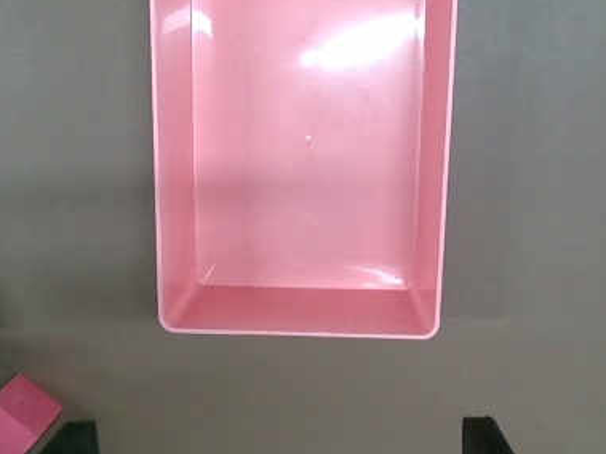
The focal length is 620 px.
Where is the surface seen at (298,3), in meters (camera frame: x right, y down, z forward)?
(-0.004, -0.207, 0.567)

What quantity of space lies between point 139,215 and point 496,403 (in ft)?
1.361

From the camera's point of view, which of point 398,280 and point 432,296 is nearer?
point 432,296

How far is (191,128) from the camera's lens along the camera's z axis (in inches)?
23.20

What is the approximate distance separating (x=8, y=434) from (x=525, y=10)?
64.0 cm

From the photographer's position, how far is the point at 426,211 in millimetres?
564

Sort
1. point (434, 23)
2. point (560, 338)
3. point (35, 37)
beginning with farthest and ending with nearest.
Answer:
1. point (560, 338)
2. point (35, 37)
3. point (434, 23)

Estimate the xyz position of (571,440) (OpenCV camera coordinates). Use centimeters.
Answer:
(28.5, 22.6, 65.2)

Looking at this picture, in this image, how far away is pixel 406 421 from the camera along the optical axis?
2.153 feet

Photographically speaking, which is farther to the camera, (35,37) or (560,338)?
(560,338)

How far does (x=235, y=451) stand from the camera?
67.3 centimetres

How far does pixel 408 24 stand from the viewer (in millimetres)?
565

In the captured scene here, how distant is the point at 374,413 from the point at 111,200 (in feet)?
1.143

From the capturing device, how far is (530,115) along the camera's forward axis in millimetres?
579

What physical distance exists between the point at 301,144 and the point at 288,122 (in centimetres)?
2.5

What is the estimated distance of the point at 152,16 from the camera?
48.4 cm

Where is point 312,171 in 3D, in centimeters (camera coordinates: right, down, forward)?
(1.0, -5.4, 60.2)

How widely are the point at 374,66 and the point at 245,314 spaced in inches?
10.21

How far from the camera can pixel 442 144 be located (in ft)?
1.685

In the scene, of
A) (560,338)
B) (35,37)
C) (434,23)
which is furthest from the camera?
(560,338)

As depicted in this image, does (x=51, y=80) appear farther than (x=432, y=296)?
Yes

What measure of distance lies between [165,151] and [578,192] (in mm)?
391

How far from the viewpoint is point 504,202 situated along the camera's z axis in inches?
23.56
